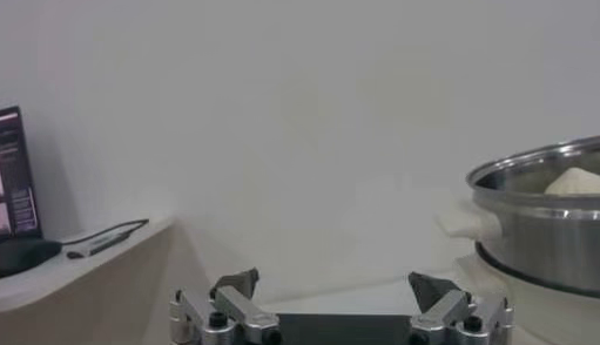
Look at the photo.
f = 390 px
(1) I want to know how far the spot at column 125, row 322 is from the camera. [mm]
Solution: About 819 millimeters from the camera.
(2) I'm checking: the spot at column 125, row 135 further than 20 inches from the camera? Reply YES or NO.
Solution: YES
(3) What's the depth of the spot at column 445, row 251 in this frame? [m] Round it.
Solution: Depth: 0.70 meters.
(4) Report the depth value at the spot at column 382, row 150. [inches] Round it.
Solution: Somewhere near 28 inches.
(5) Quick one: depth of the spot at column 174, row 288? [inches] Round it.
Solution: Roughly 31 inches from the viewpoint.
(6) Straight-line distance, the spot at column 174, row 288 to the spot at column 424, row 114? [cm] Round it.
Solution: Roughly 60 centimeters in a straight line.
